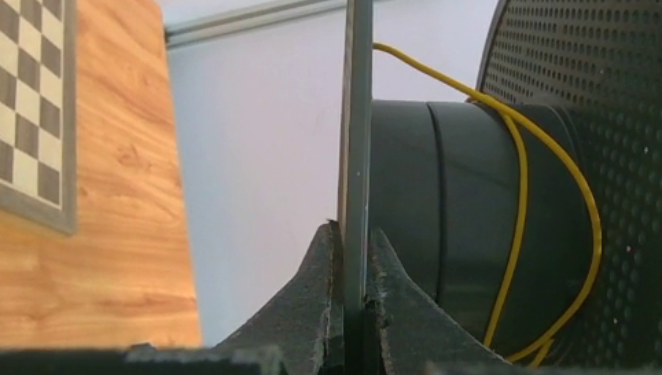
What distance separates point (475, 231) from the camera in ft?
0.522

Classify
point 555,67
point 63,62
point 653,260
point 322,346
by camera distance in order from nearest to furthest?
1. point 322,346
2. point 653,260
3. point 555,67
4. point 63,62

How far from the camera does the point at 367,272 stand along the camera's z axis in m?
0.111

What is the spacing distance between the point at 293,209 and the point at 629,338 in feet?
2.600

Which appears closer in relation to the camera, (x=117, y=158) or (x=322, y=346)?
(x=322, y=346)

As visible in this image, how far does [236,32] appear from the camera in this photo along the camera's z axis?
980mm

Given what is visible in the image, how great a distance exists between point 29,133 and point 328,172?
49.9 cm

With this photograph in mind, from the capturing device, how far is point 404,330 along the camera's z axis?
0.085 meters

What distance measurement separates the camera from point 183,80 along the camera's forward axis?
3.218ft

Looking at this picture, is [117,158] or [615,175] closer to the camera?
[615,175]

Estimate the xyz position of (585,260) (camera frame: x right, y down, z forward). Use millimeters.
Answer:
(68, 19, 156)

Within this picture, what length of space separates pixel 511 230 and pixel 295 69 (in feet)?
2.728

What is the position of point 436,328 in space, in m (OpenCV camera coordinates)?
(0.015, 0.020, 0.085)

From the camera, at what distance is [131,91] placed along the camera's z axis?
0.759 meters

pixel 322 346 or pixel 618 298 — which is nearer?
pixel 322 346

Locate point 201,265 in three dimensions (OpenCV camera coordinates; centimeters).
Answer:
(-19.7, 11.9, 92.2)

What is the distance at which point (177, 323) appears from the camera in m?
0.758

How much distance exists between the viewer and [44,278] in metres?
0.514

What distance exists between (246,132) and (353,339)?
2.892 feet

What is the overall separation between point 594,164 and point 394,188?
2.12 inches

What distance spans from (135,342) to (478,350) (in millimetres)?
628

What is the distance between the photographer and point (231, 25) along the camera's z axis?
97.3 centimetres

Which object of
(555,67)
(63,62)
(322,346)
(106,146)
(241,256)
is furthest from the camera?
(241,256)
